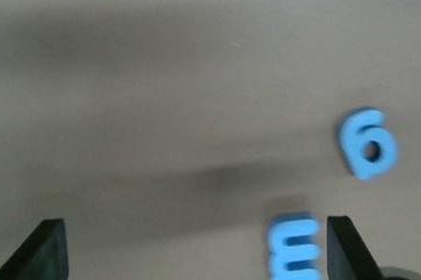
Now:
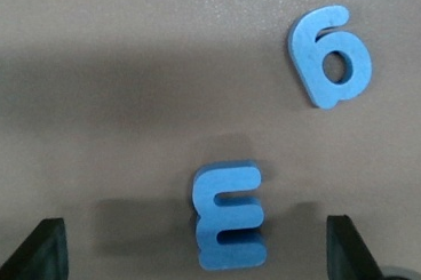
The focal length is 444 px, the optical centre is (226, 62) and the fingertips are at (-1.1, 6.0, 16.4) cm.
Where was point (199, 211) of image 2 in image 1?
[272, 249]
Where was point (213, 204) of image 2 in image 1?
[282, 244]
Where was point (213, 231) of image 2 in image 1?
[281, 262]
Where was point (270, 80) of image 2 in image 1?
[324, 157]
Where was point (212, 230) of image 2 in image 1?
[281, 262]
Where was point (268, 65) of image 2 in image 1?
[322, 146]
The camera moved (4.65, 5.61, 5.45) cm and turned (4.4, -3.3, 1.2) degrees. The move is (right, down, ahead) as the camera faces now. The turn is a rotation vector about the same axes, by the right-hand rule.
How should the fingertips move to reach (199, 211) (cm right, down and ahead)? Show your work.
Same point in image 1: (272, 249)
Lens distortion: small
Corrected for the turn = (272, 249) rotated by (-4.4, 3.3, -1.2) degrees = (305, 291)
Disparity in x = 305 - 199 = 106 px
Pixels from centre = 305 - 226 = 79 px
Depth = (focal length * move right - pixels from centre * move ahead) / disparity = (444 * 4.65 - 79 * 5.45) / 106 = (2064.6 - 430.55) / 106 = 1634.05 / 106 = 15.4 cm
Right of the camera = (x - centre x) * depth / focal length = (199 - 226) * 15.4 / 444 = -0.9 cm
Down from the camera = (y - centre y) * depth / focal length = (211 - 62) * 15.4 / 444 = 5.2 cm
From the fingertips = (right, down, depth) - fingertips = (-0.9, 5.2, 15.4) - (-1.1, 6.0, 16.4) = (0.2, -0.8, -1.0) cm
Between the fingers? yes
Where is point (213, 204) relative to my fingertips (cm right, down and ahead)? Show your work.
Same point in image 1: (282, 244)
Lens distortion: small
Corrected for the turn = (282, 244) rotated by (-4.4, 3.3, -1.2) degrees = (315, 286)
Disparity in x = 315 - 213 = 102 px
Pixels from centre = 315 - 226 = 89 px
Depth = (focal length * move right - pixels from centre * move ahead) / disparity = (444 * 4.65 - 89 * 5.45) / 102 = (2064.6 - 485.05) / 102 = 1579.55 / 102 = 15.5 cm
Right of the camera = (x - centre x) * depth / focal length = (213 - 226) * 15.5 / 444 = -0.5 cm
Down from the camera = (y - centre y) * depth / focal length = (204 - 62) * 15.5 / 444 = 5.0 cm
From the fingertips = (right, down, depth) - fingertips = (-0.5, 5.0, 15.5) - (-1.1, 6.0, 16.4) = (0.6, -1.0, -0.9) cm
Between the fingers? maybe
